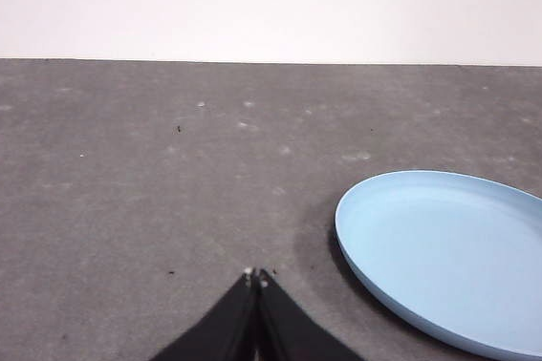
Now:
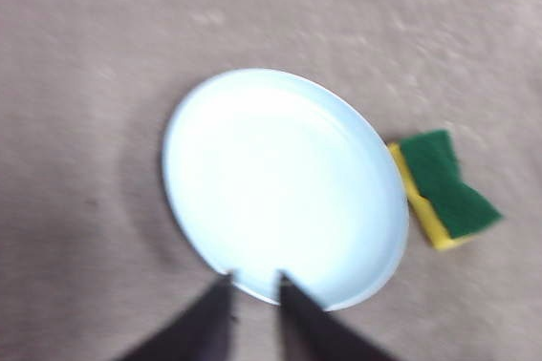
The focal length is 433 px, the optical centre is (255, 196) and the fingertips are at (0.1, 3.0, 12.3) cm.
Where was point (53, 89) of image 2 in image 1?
[238, 202]
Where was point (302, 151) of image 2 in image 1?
[476, 233]
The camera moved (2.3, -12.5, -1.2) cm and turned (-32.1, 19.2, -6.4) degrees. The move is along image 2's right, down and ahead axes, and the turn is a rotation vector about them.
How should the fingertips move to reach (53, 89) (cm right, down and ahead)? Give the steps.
Same point in image 1: (238, 202)
Lens distortion: small
Without the rotation = (238, 202) rotated by (32.1, -19.2, 6.4) degrees = (79, -94)
Shift in y = -94 - 89 = -183 px
Pixels from centre = -94 - 196 = -290 px
Depth = (focal length * move down - pixels from centre * move ahead) / shift = (433 * (-12.5) - (-290) * (-1.2)) / (-183) = (-5412.5 - 348) / (-183) = -5760.5 / (-183) = 31.5 cm
Right of the camera = (x - centre x) * depth / focal length = (53 - 255) * 31.5 / 433 = -14.7 cm
Down from the camera = (y - centre y) * depth / focal length = (89 - 196) * 31.5 / 433 = -7.8 cm
From the fingertips = (right, down, depth) - fingertips = (-14.7, -7.8, 31.5) - (0.1, 3.0, 12.3) = (-14.8, -10.8, 19.2) cm
Would closing now pinch that exact spot? no
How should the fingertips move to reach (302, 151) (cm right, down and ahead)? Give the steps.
Same point in image 1: (476, 233)
Lens distortion: small
Without the rotation = (476, 233) rotated by (32.1, -19.2, 6.4) degrees = (333, -1)
Shift in y = -1 - 151 = -152 px
Pixels from centre = -1 - 196 = -197 px
Depth = (focal length * move down - pixels from centre * move ahead) / shift = (433 * (-12.5) - (-197) * (-1.2)) / (-152) = (-5412.5 - 236.4) / (-152) = -5648.9 / (-152) = 37.2 cm
Right of the camera = (x - centre x) * depth / focal length = (302 - 255) * 37.2 / 433 = 4.0 cm
Down from the camera = (y - centre y) * depth / focal length = (151 - 196) * 37.2 / 433 = -3.9 cm
From the fingertips = (right, down, depth) - fingertips = (4.0, -3.9, 37.2) - (0.1, 3.0, 12.3) = (3.9, -6.9, 24.9) cm
Would closing now pinch that exact spot? no
